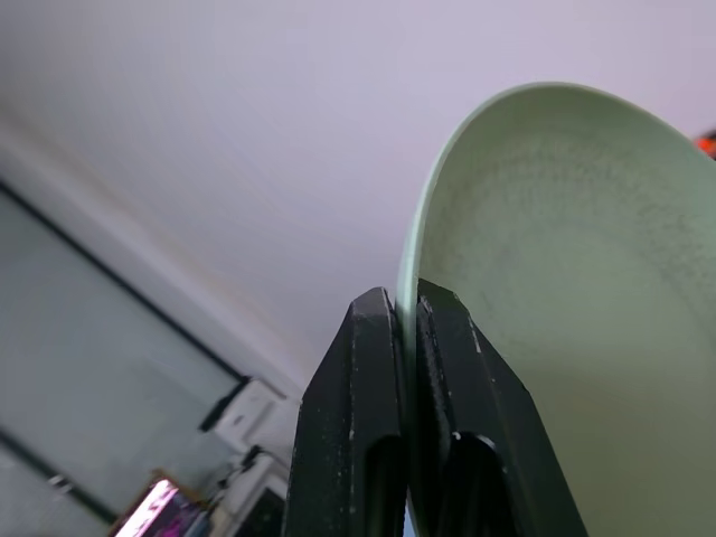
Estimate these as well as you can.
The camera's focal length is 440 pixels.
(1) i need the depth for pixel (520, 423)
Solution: Depth: 6.2 cm.
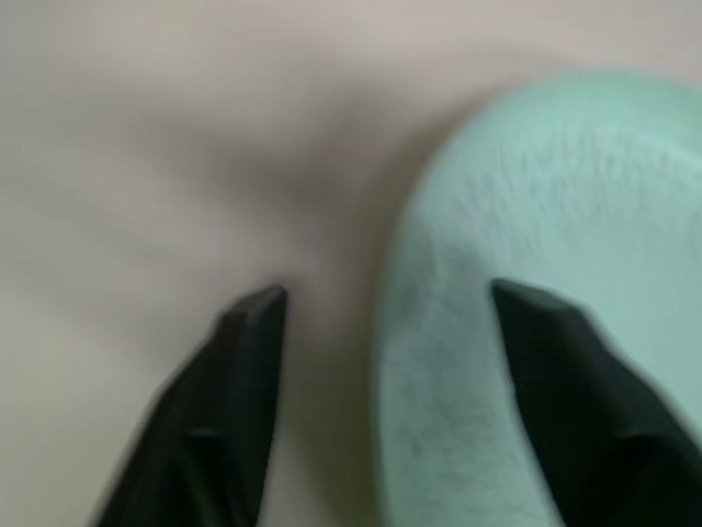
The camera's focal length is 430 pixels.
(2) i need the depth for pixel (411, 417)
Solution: Depth: 10.3 cm.
